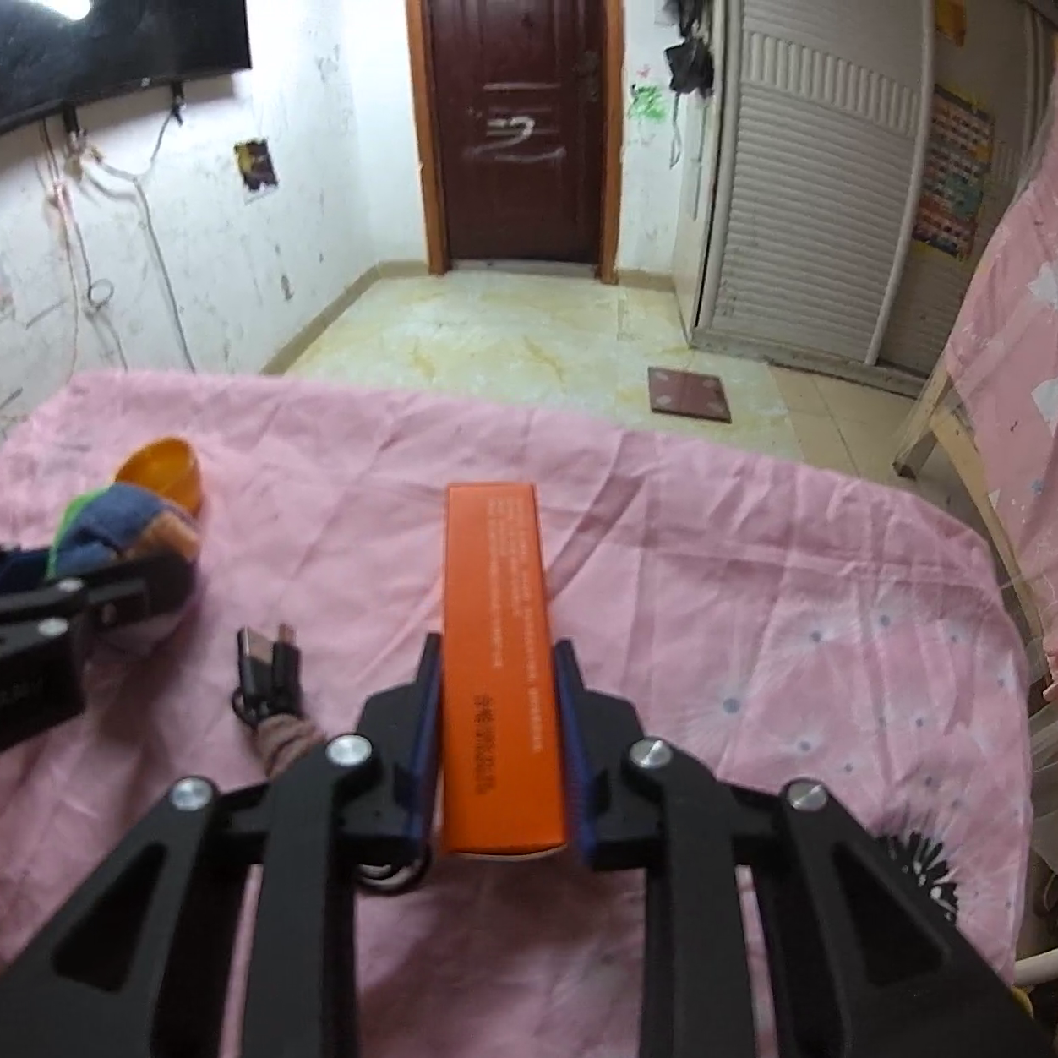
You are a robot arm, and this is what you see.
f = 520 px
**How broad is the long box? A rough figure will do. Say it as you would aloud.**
twenty-four millimetres

